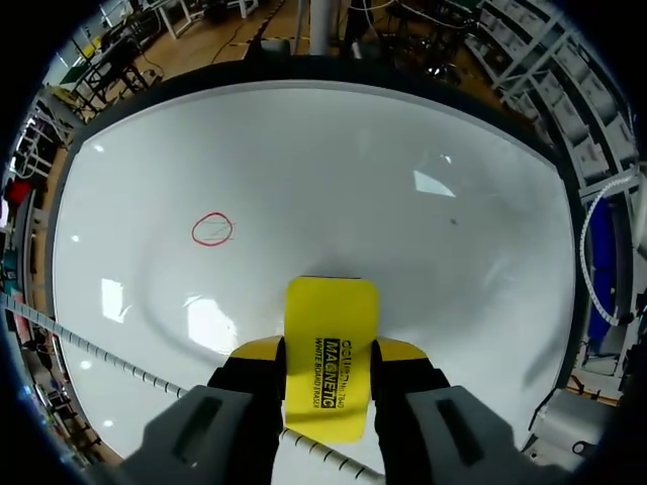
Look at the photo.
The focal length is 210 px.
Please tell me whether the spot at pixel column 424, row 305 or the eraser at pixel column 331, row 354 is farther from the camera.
spot at pixel column 424, row 305
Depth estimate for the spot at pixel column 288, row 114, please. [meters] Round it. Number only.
0.16
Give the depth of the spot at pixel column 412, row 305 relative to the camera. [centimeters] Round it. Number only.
14
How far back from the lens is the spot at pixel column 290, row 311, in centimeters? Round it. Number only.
9
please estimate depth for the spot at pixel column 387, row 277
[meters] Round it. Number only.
0.14
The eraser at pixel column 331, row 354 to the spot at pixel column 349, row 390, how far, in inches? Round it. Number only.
1
